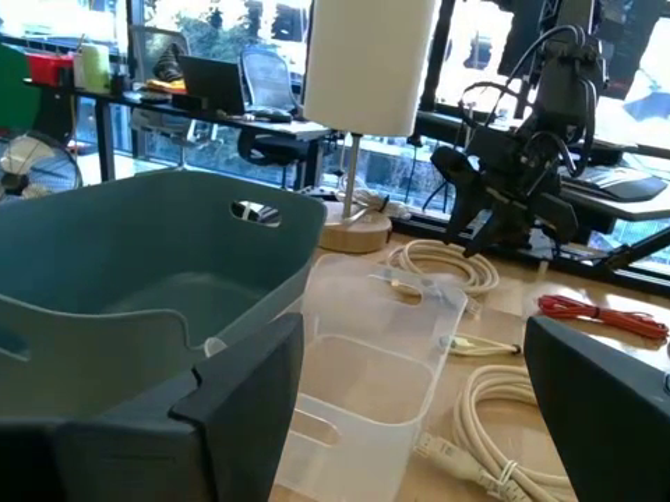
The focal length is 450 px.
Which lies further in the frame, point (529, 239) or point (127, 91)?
point (127, 91)

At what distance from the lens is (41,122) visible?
115.82 inches

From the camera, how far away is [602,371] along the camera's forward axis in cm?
7.2

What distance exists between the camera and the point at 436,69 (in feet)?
4.39

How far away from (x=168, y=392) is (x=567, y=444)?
7.3cm

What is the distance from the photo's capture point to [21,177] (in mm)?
2213

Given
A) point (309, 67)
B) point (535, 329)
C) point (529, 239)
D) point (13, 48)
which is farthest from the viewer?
point (13, 48)

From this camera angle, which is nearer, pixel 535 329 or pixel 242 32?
pixel 535 329

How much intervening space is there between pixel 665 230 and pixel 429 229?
34.8 centimetres

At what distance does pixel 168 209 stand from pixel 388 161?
2768 mm

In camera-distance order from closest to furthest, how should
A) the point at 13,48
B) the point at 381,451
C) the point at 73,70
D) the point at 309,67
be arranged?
the point at 381,451
the point at 309,67
the point at 73,70
the point at 13,48

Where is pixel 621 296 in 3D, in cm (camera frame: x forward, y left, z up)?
(61.5, -41.2, -6.5)

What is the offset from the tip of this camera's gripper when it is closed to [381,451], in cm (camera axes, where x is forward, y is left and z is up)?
(13.1, -0.6, -8.7)

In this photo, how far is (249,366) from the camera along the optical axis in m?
0.08

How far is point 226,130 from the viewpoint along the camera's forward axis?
3297mm

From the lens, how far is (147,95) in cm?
227.8

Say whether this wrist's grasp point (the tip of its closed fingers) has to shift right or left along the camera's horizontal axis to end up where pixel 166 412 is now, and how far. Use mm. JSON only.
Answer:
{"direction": "left", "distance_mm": 42}

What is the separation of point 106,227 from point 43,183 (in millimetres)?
2348

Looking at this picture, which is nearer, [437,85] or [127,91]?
[437,85]

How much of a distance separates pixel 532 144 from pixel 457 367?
0.25m

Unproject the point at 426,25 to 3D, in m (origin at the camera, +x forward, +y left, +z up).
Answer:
(0.554, -0.114, 0.280)

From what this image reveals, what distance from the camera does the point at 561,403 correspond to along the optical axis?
85 mm

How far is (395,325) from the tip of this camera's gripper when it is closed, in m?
0.38

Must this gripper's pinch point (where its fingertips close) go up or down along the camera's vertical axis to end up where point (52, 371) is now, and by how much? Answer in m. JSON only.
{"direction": "down", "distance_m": 0.043}

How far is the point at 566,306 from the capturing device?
1.745 feet

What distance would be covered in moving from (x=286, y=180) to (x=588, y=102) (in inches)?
100.81

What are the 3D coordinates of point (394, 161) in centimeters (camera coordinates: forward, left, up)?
(311.6, -41.6, 62.2)
